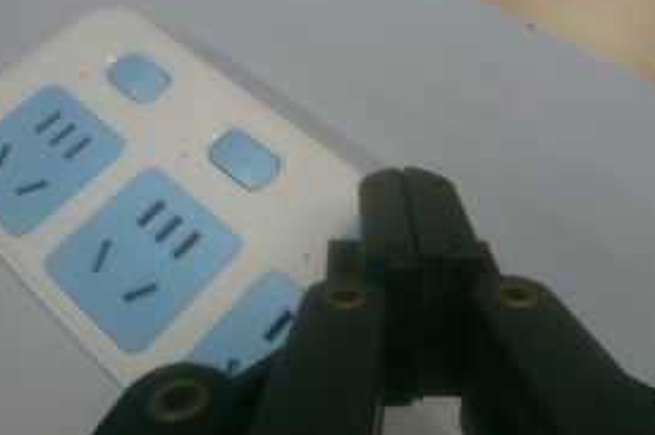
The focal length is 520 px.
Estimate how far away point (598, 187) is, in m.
0.162
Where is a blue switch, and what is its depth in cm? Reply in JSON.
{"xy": [135, 75], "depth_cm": 14.6}
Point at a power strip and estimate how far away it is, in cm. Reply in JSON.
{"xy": [156, 201], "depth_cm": 12.8}
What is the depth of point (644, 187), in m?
0.162
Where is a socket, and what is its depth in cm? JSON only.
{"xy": [49, 146], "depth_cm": 13.5}
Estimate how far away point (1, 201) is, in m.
0.128
